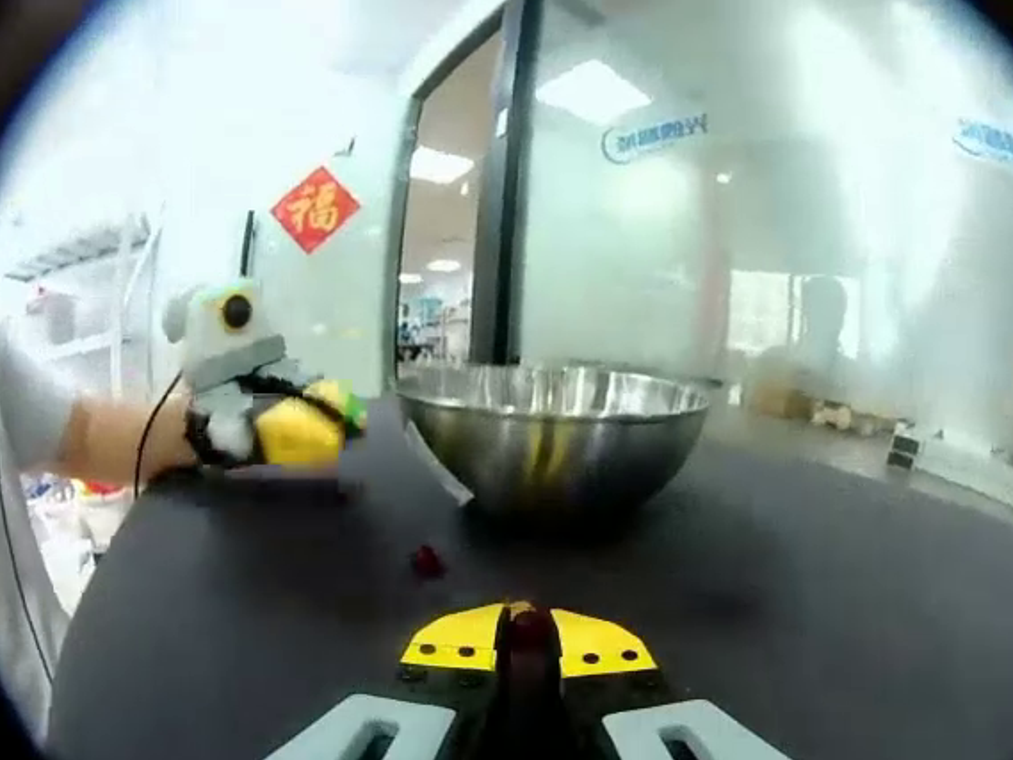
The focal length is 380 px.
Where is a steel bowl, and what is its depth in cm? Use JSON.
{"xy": [556, 428], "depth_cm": 15.9}
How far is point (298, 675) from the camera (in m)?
0.10
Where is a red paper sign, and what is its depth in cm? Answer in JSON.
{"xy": [316, 209], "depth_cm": 133.9}
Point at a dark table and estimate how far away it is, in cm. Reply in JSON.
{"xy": [830, 582], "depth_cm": 15.8}
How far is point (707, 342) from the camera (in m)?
0.54
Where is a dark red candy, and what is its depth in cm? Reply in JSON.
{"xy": [526, 627], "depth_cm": 10.7}
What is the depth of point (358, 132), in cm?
129.8
